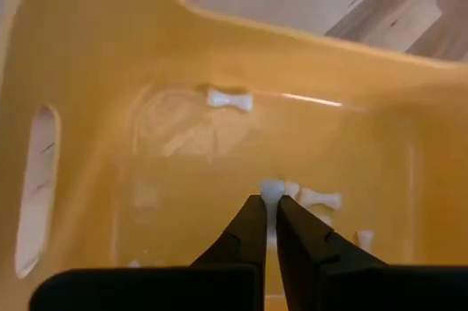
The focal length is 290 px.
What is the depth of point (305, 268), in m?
0.07
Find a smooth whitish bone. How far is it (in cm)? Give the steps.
Pixel: (219, 99)
Edge pixels: (208, 97), (251, 103)
Size in pixels = √((251 − 208)² + (103 − 97)²) = 43 px
Real size ≈ 2.4 cm
Depth = focal length × real size ÷ size in pixels = 290 × 2.4 ÷ 43 = 16.2 cm
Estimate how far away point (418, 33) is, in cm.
19.5
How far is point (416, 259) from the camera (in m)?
0.17
